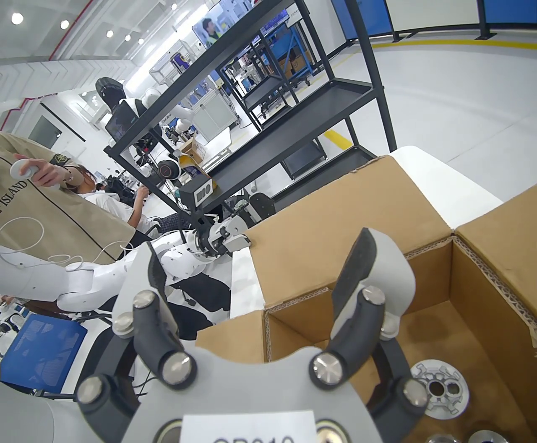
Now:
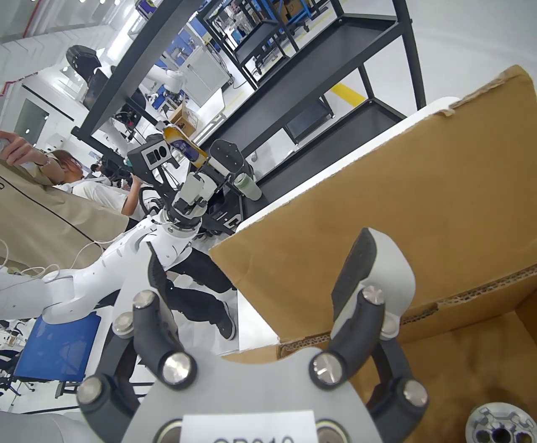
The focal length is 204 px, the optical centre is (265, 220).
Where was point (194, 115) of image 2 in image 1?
[203, 148]
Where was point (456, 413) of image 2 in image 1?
hidden
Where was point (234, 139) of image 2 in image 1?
[238, 171]
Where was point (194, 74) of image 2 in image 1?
[206, 113]
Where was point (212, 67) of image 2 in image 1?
[223, 109]
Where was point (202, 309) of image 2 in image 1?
[191, 327]
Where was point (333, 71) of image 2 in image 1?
[322, 122]
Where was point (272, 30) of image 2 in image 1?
[277, 84]
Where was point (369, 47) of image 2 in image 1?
[352, 105]
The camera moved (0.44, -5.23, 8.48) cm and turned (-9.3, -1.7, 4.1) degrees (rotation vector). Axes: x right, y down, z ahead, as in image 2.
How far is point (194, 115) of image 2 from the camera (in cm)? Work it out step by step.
Same point in image 1: (203, 148)
Lens distortion: small
With the camera's turn undone = (203, 148) rotated by (9.3, 1.7, -4.1) degrees = (199, 114)
Parallax in x = 199 - 194 = 5 px, too small to triangulate
Estimated depth: about 150.8 cm
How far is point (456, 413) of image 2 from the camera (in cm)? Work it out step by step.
Same point in image 1: hidden, so can't triangulate
Estimated depth: about 19.8 cm
